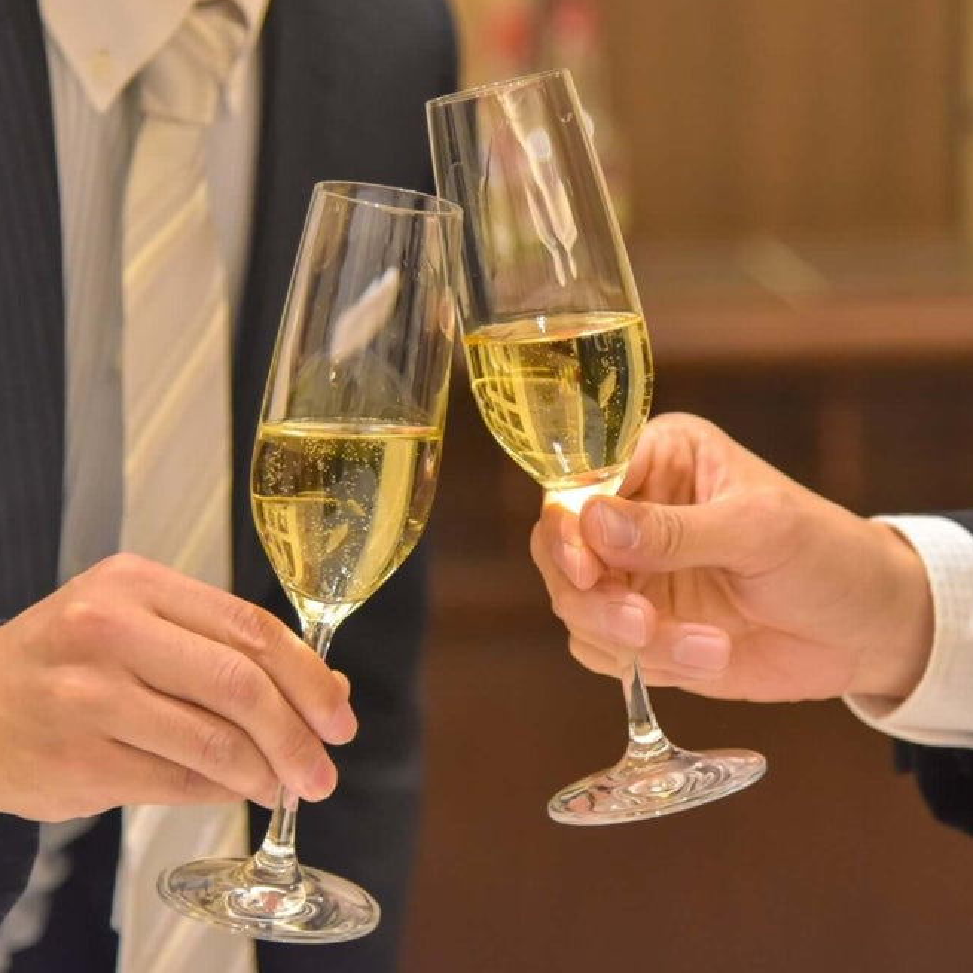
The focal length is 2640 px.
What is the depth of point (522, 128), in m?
0.792
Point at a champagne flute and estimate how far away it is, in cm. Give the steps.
Location: (341, 487)
Endpoints: (262, 938), (390, 188)
Size in the image = √((390 − 262)² + (938 − 188)²) = 761 px
Physical size ≈ 21.5 cm
Depth = focal length × physical size ÷ size in the image = 2640 × 21.5 ÷ 761 = 74.6 cm
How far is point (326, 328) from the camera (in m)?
0.740
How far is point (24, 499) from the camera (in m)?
0.906
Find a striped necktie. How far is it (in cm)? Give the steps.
Location: (180, 313)
Endpoints: (180, 569), (198, 6)
Size in the image = √((198 − 180)² + (569 − 6)²) = 563 px
Physical size ≈ 19.7 cm
Depth = focal length × physical size ÷ size in the image = 2640 × 19.7 ÷ 563 = 92.4 cm
